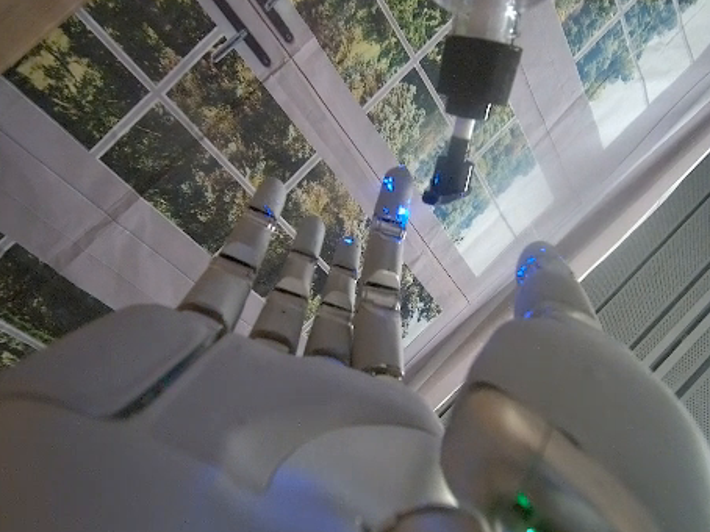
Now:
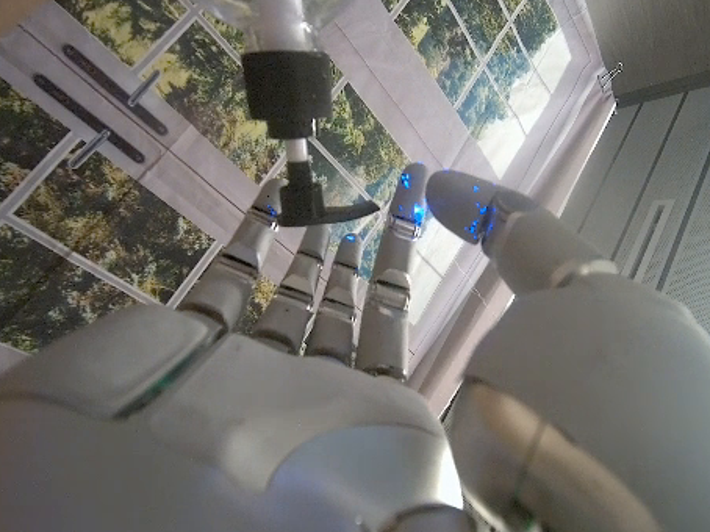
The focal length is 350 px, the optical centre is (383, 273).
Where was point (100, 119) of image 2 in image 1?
[241, 19]
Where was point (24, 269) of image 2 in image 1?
[168, 144]
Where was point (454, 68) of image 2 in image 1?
[585, 13]
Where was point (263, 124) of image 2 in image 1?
[378, 49]
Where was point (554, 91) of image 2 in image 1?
[698, 57]
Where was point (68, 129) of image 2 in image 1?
[214, 24]
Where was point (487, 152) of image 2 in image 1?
[597, 115]
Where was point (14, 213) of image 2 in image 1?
[167, 94]
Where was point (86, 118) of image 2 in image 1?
[230, 16]
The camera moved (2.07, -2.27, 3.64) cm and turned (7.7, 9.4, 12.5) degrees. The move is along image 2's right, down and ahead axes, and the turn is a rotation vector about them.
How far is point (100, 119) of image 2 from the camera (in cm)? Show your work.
Match in image 1: (241, 19)
Lens distortion: small, but non-square pixels can throw off triangulation
Depth ~ 43.4 cm
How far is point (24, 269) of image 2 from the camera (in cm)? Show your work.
Match in image 1: (168, 144)
Lens distortion: small, but non-square pixels can throw off triangulation
Depth ~ 41.3 cm
